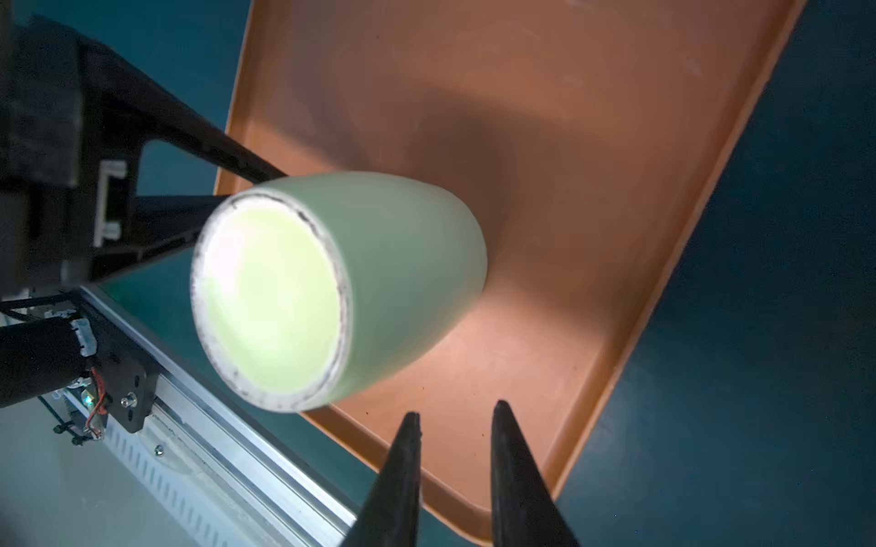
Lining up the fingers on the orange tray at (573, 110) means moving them 6.5 centimeters to the right and 7.9 centimeters up.
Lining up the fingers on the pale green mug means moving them 4.4 centimeters to the left and 3.4 centimeters up.
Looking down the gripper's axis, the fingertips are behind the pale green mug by 0.8 centimeters.
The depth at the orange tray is 15.1 centimeters.
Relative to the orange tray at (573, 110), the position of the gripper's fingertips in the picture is lower.
